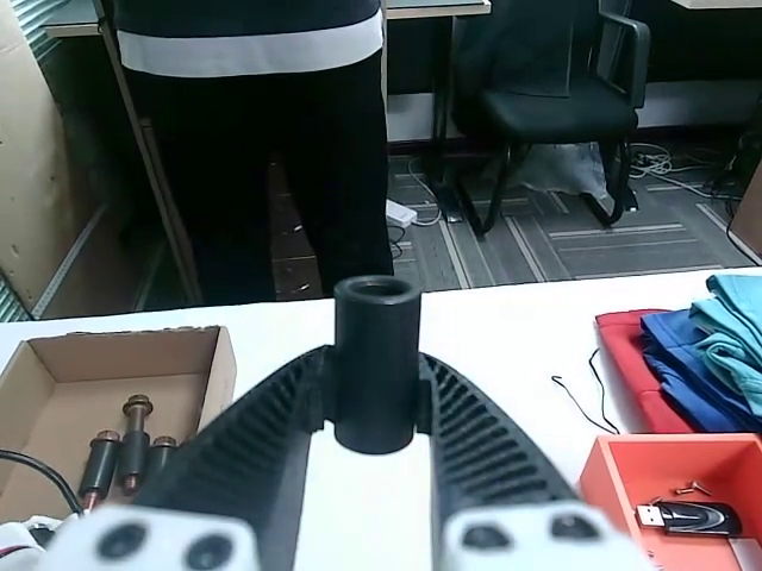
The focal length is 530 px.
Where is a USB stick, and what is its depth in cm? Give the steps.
Pixel: (675, 516)
Opposite edges: (687, 533), (689, 503)
Span in the image = √((689 − 687)² + (533 − 503)²) = 30 px
True span ≈ 1.9 cm
Depth = focal length × true span ÷ span in the image = 530 × 1.9 ÷ 30 = 33.6 cm
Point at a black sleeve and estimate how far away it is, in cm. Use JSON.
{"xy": [376, 314], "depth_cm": 12.9}
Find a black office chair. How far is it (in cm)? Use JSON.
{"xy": [547, 71], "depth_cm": 161.6}
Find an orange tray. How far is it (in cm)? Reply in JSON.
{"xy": [666, 487], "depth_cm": 35.3}
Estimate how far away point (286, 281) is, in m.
1.355
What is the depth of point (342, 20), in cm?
72.4
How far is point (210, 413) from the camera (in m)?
0.354
